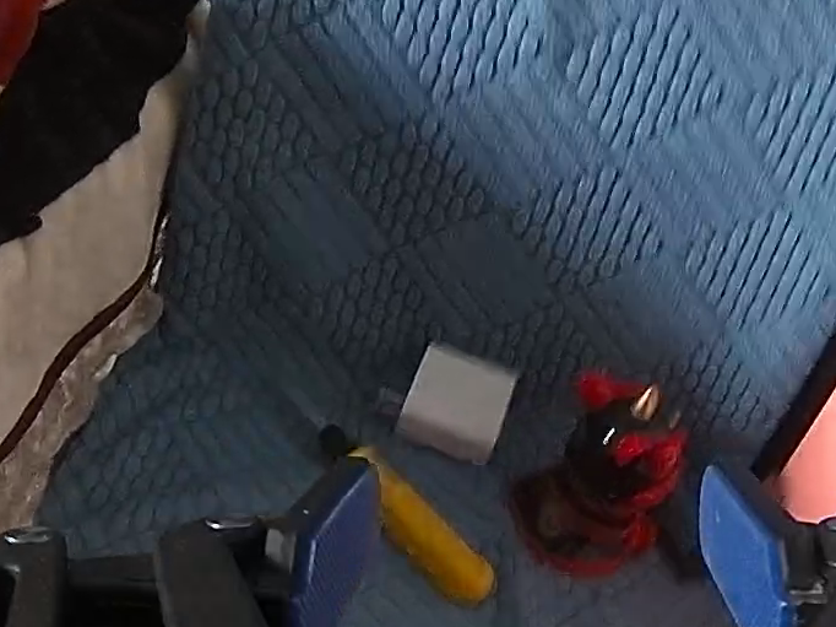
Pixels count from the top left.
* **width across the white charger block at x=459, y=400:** 5.0 centimeters
